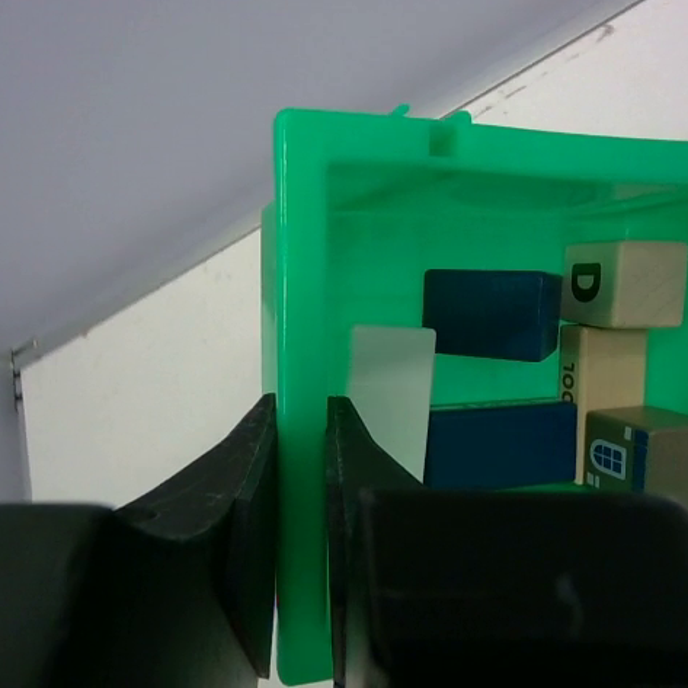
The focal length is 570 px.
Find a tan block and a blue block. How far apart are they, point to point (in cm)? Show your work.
Tan block: at (618, 284), depth: about 18.8 cm
Blue block: at (483, 313), depth: about 19.5 cm
Gap in the image plane: about 4.5 cm
Depth gap = 19.5 - 18.8 = 0.7 cm
Distance = sqrt(gap in the image plane^2 + depth gap^2) = sqrt(4.5^2 + 0.7^2) = 4.6 cm
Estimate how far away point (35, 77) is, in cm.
40.1
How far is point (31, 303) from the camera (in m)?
0.580
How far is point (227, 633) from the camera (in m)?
0.069
